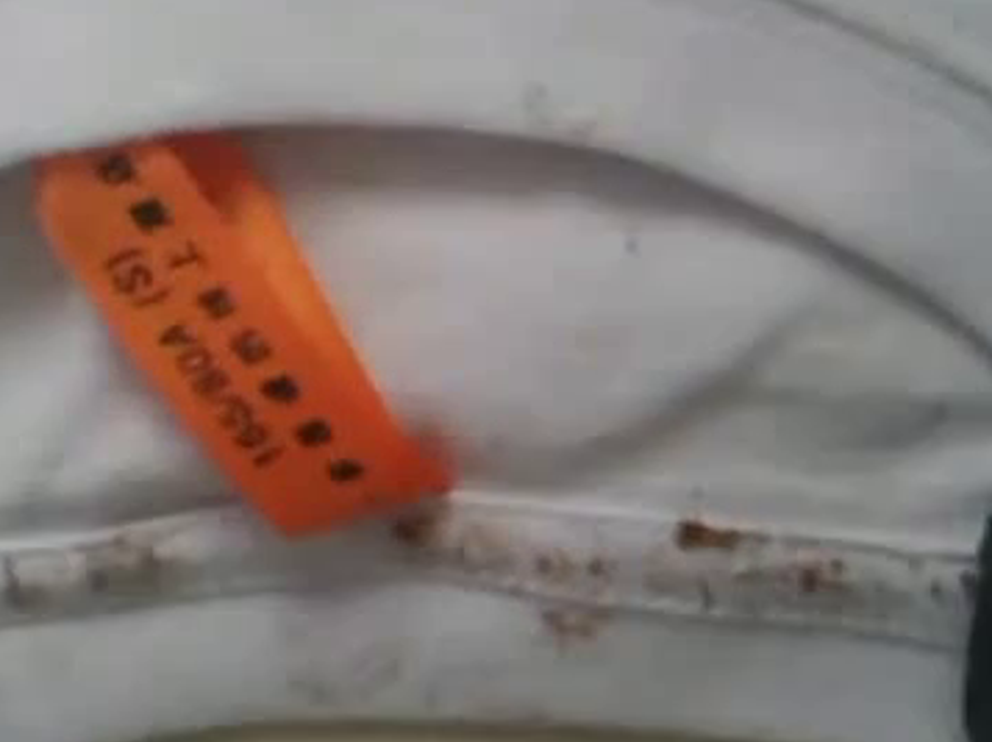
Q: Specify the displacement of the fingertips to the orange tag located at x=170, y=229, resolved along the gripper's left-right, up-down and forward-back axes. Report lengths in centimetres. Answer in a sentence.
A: To touch the orange tag, the robot must shift its gripper 2 centimeters to the left, 3 centimeters up and 1 centimeter forward.
